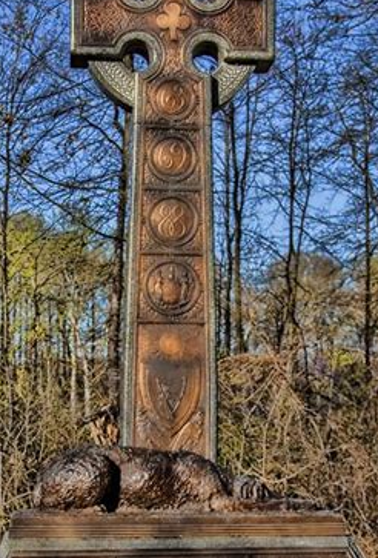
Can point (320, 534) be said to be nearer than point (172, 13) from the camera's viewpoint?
Yes

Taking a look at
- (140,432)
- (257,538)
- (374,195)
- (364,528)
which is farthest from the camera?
(374,195)

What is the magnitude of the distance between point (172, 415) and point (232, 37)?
2416 millimetres

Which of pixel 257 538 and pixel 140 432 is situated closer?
pixel 257 538

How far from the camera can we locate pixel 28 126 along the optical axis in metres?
13.2

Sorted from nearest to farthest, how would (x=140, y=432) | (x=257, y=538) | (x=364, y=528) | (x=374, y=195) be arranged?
(x=257, y=538)
(x=140, y=432)
(x=364, y=528)
(x=374, y=195)

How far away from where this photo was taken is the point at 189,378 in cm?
556

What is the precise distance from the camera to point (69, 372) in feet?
34.1

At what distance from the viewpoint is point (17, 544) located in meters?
4.37

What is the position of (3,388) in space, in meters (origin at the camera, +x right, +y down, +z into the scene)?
(-1.87, 1.10, 9.53)

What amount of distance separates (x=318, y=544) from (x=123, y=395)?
1.51 m

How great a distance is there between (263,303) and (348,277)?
14.6 ft

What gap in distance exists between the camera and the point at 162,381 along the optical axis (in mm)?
5529

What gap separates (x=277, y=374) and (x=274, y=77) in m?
8.36

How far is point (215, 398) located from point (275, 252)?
10.5 meters

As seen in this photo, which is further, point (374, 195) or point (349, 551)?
point (374, 195)

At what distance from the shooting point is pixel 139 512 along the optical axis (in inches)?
183

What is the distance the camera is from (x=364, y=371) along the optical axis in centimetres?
1091

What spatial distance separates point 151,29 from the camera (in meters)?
6.07

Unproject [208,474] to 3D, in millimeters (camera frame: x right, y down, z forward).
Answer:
(100, 1011, 4884)

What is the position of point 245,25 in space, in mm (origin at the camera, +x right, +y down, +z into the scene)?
(353, -1591, 6215)

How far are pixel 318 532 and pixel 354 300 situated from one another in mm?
9306

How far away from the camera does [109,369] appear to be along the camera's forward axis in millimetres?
10590
